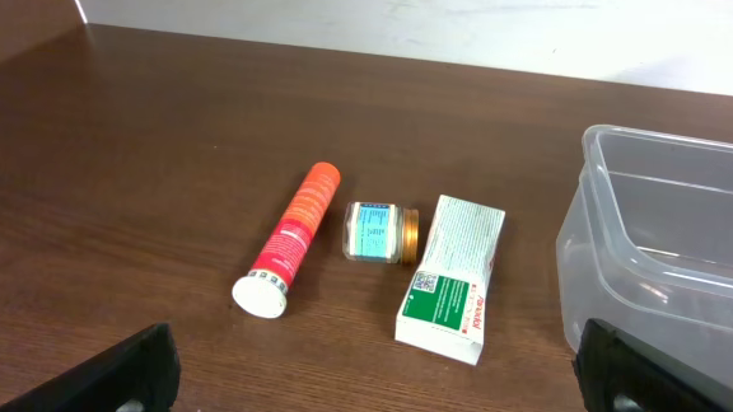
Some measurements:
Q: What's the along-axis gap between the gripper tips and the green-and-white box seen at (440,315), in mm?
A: 116 millimeters forward.
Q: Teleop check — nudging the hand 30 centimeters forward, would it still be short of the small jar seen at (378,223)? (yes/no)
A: No
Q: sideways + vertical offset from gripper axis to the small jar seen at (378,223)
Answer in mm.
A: The sideways and vertical offset from the gripper's axis to the small jar seen at (378,223) is 2 millimeters left and 69 millimeters down.
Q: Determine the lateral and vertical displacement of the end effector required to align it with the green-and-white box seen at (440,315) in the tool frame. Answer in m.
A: The gripper should go 0.035 meters right and 0.096 meters down.
